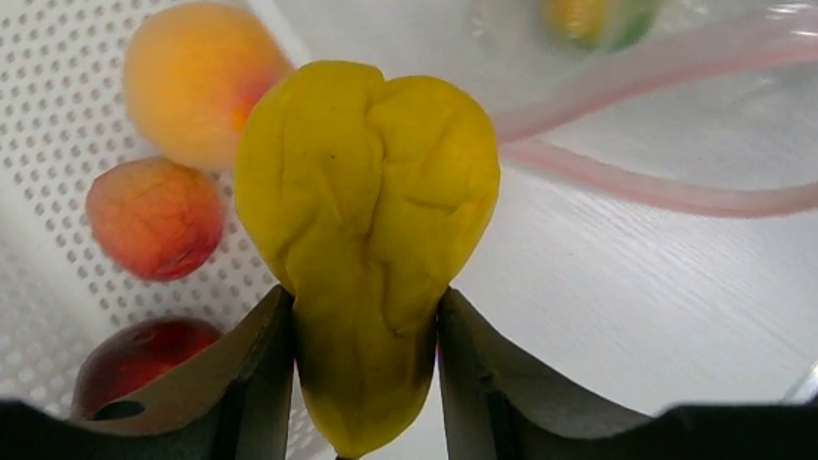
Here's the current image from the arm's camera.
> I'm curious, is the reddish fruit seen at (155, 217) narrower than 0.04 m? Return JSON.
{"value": false}
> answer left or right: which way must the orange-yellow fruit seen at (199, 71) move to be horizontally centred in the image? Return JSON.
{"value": "right"}
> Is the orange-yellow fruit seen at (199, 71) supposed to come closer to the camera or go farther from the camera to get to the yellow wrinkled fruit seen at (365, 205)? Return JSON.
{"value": "closer"}
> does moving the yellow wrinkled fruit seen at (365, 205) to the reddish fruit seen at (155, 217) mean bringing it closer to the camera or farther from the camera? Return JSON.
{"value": "farther"}
